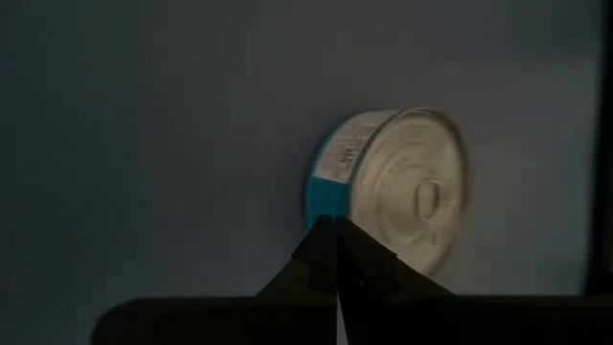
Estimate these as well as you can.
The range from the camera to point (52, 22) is 3.5 in.
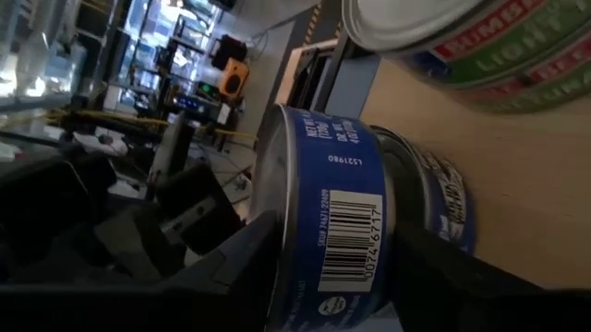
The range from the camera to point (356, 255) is 3.3 in.
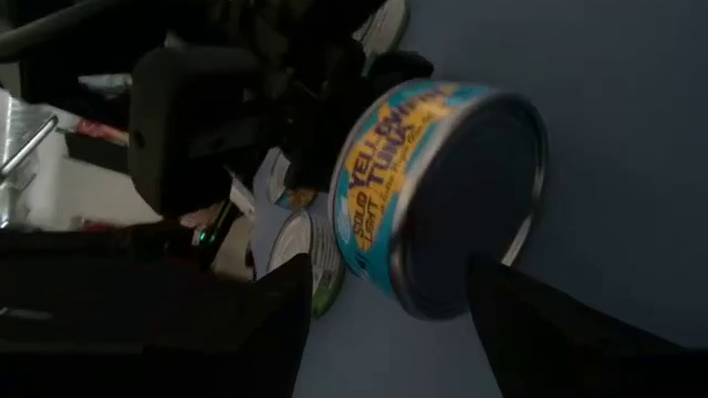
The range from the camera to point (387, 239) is 4.3 in.
